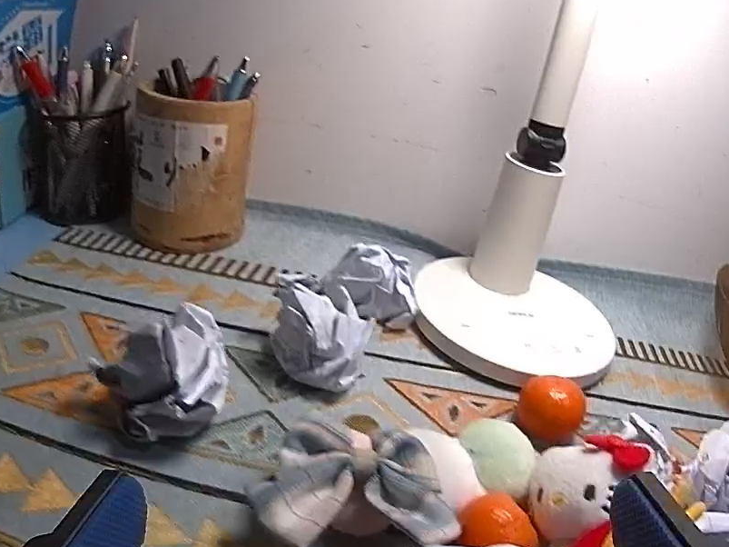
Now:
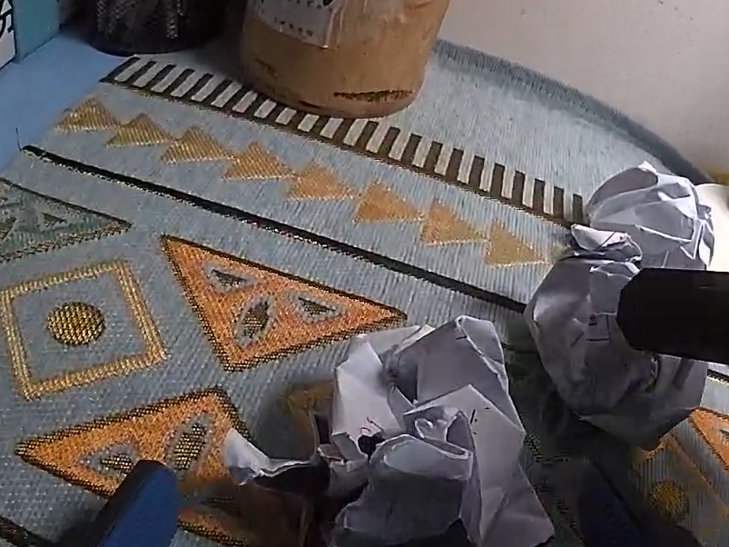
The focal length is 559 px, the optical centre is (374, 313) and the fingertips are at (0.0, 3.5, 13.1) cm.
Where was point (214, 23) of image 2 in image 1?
[119, 206]
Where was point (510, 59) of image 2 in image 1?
[308, 206]
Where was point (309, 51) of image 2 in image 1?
[164, 215]
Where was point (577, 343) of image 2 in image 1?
[279, 334]
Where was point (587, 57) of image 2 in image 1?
[360, 193]
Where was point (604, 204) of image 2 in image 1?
[330, 275]
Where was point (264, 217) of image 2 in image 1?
[136, 303]
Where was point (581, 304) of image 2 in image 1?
[279, 313]
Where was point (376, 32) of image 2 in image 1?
[198, 199]
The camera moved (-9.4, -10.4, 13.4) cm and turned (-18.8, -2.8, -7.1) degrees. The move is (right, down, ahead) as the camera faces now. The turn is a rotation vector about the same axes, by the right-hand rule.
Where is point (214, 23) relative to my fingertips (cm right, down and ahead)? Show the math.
Same point in image 1: (119, 206)
Lens distortion: too large to triangulate
Depth ≈ 26.3 cm
Right of the camera ≈ -8.6 cm
Down from the camera ≈ -15.6 cm
Offset = (right, down, depth) - fingertips = (-8.6, -15.6, 26.3) - (0.0, 3.5, 13.1) = (-8.6, -19.1, 13.2) cm
If I closed now, would that point be between the fingertips? no
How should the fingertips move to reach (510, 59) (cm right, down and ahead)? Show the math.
Same point in image 1: (308, 206)
Lens distortion: too large to triangulate
Depth ≈ 29.7 cm
Right of the camera ≈ 8.0 cm
Down from the camera ≈ -14.9 cm
Offset = (right, down, depth) - fingertips = (8.0, -14.9, 29.7) - (0.0, 3.5, 13.1) = (8.0, -18.4, 16.6) cm
If I closed now, would that point be between the fingertips? no
